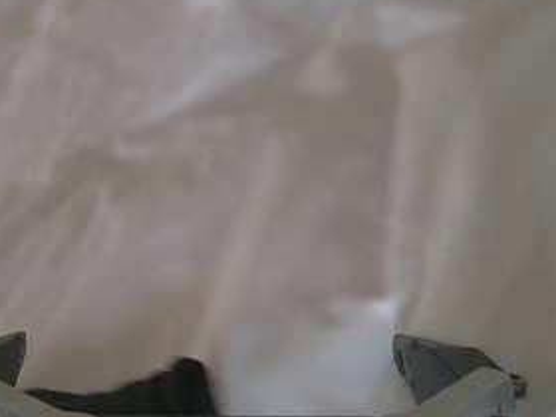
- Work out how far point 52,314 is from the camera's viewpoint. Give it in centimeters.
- 32 centimeters
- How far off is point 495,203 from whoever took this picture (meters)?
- 0.24 meters
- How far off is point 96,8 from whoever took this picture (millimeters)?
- 531 millimeters
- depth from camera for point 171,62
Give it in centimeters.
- 43 centimeters
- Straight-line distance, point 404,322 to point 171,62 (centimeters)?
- 25 centimeters
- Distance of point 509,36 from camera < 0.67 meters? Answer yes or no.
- yes
